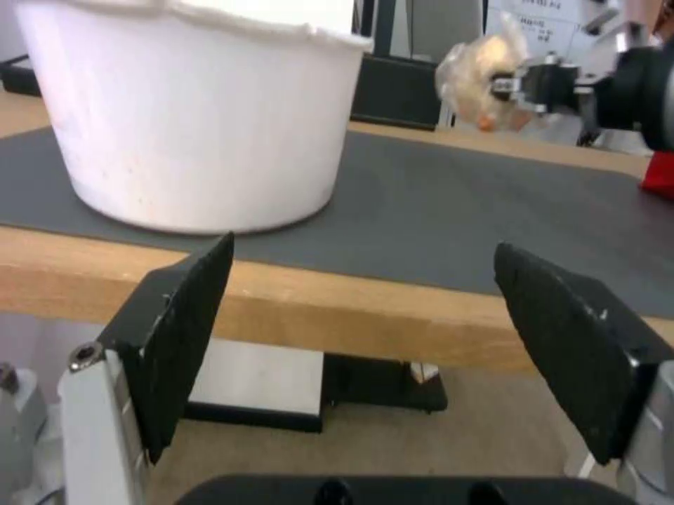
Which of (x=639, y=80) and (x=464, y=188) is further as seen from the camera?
(x=464, y=188)

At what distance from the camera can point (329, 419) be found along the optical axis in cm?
116.6

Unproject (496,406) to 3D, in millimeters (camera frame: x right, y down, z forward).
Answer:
(606, 431, 1284)

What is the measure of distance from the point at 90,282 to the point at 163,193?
0.052m

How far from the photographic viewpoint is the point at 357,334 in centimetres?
19.2

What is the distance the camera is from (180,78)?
169mm

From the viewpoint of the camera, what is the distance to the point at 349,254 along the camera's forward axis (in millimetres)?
229

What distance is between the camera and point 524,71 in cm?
30.8

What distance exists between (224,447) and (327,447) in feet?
1.053

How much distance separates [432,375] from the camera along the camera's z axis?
128.5cm

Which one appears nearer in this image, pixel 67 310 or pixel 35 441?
pixel 35 441

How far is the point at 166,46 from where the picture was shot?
0.161m

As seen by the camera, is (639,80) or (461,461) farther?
(461,461)

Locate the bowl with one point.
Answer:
(196, 118)

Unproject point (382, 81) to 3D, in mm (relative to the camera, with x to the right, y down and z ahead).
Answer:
(85, -239, 624)

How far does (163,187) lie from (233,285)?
2.36 inches

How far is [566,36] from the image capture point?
260.5 cm

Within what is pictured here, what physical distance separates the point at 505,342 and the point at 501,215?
158 millimetres
